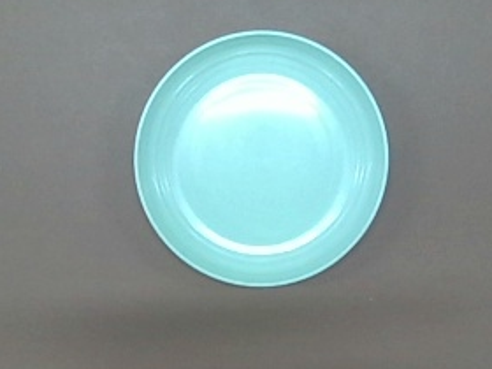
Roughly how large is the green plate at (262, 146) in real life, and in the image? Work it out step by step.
Physical size ≈ 19.7 cm
Opposite edges: (261, 32), (261, 285)
Apparent size = 285 - 32 = 253 px
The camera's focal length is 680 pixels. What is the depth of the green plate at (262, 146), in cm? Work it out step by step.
Depth = focal length · physical size / apparent size = 680 · 19.7 / 253 = 52.9 cm
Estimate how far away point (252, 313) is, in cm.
57.2
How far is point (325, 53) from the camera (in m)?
0.517
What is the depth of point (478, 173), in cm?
55.3
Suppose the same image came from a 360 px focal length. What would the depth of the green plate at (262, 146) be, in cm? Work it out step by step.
Depth = focal length · physical size / apparent size = 360 · 19.7 / 253 = 28.0 cm
